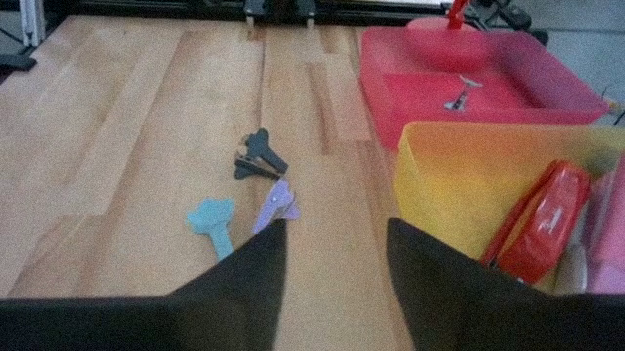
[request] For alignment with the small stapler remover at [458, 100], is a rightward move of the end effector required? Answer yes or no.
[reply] Yes.
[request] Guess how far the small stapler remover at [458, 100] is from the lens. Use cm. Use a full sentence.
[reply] The z-distance from the camera to the small stapler remover at [458, 100] is 44.5 centimetres.
